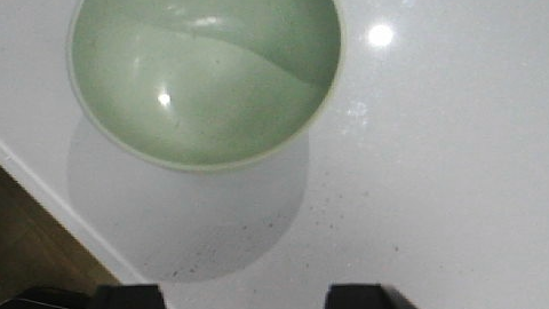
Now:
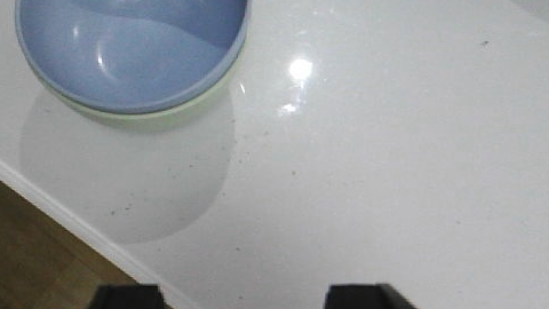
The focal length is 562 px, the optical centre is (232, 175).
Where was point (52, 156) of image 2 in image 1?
[101, 199]
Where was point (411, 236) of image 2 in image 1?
out of view
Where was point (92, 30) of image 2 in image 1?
[156, 55]
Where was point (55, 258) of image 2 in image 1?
hidden
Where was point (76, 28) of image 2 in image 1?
[137, 53]
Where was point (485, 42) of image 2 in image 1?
out of view
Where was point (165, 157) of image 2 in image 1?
[229, 212]
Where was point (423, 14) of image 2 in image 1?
out of view
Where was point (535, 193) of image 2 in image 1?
out of view
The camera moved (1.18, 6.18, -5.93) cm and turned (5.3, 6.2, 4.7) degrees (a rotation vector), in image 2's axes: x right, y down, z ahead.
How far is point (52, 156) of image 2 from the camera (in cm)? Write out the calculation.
In image 1: (101, 199)
Lens distortion: small
Without the rotation = (101, 199) rotated by (-5.3, -6.2, -4.7) degrees = (38, 267)
Shift in y = 267 - 156 = 111 px
Pixels from centre = 267 - 175 = 92 px
Depth = (focal length · move down - pixels from centre · move ahead) / shift = (562 · 6.18 - 92 · (-5.93)) / 111 = (3473.16 - (-545.56)) / 111 = 4018.72 / 111 = 36.2 cm
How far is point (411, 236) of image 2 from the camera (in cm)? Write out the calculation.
In image 1: out of view, so can't triangulate
Depth ≈ 34.4 cm
